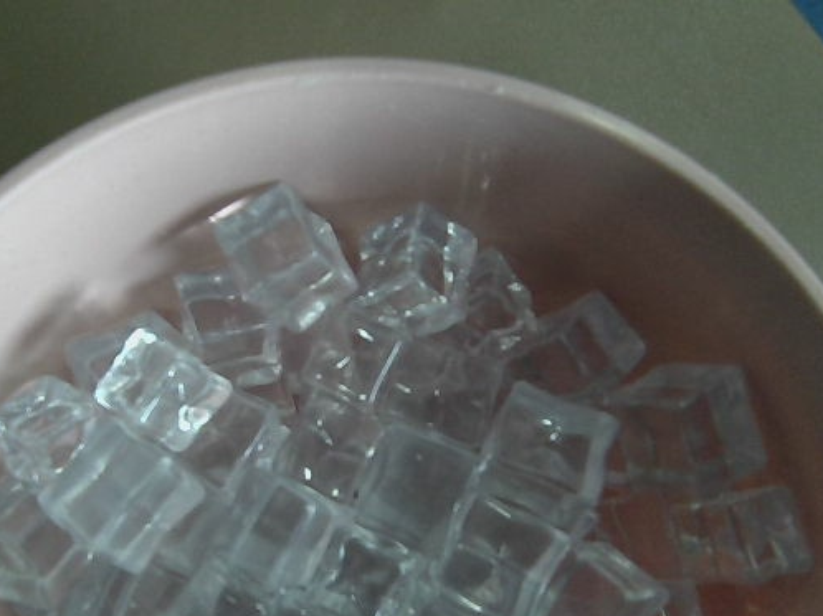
The width across the ice at (290, 265) works out to 2.5 cm.
The ice at (290, 265) has a depth from the camera of 16.7 cm.
